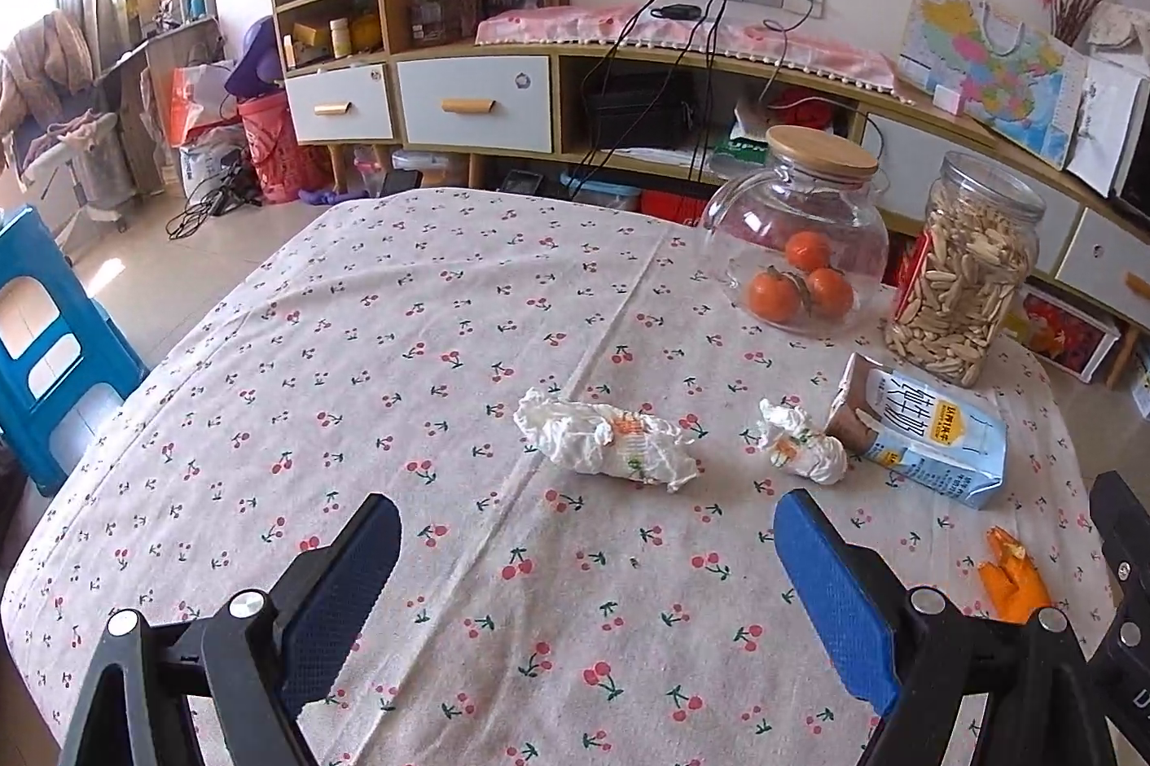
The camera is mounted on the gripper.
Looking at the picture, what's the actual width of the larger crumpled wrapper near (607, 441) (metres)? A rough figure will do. 0.03 metres
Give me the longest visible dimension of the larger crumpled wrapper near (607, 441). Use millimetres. 91 millimetres
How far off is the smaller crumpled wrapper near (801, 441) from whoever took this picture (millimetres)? 241 millimetres
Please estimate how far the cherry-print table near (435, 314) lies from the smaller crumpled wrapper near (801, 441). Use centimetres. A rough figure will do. 26 centimetres
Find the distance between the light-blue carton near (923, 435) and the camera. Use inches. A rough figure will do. 10 inches
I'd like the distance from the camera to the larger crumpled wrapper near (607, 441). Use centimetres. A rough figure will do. 24 centimetres
